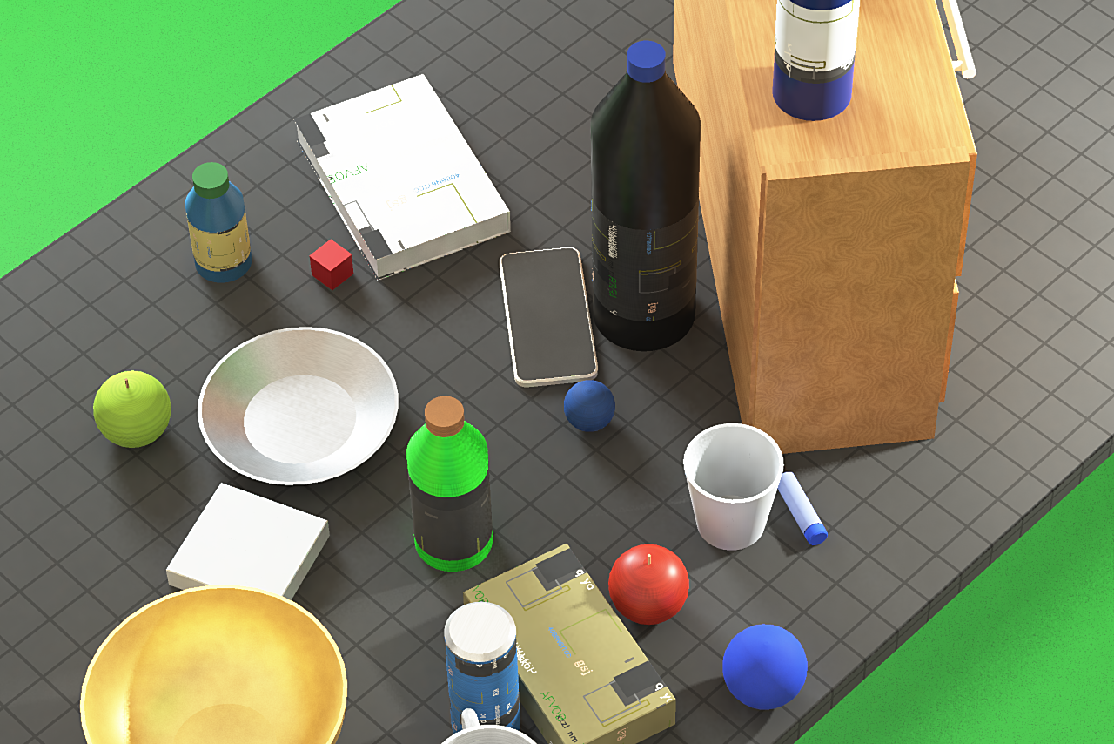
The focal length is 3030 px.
The cup seen at 732,483 has a depth from the camera of 8 ft.
From the viewpoint of this photo, the box seen at 248,544 is 8 ft away.
Between the bottle seen at 450,489 and pixel 1065,743, the lens is nearest to the bottle seen at 450,489.
From where the picture was taken, pixel 592,694 is about 8 ft away.
Measured point to point, the cup seen at 732,483 and pixel 1065,743 are 3 ft apart.
